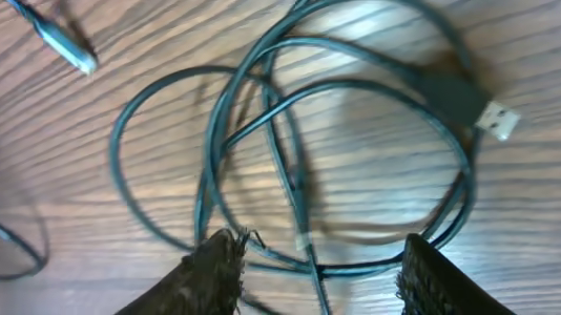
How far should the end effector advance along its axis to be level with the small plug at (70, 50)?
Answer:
0.126 metres
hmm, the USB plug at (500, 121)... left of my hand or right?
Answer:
Right
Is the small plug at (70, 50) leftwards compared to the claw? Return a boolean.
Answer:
True
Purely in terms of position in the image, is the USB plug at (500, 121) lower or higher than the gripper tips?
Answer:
Higher
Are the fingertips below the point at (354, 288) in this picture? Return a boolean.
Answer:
False
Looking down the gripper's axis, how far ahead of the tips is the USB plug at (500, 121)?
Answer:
0.056 metres
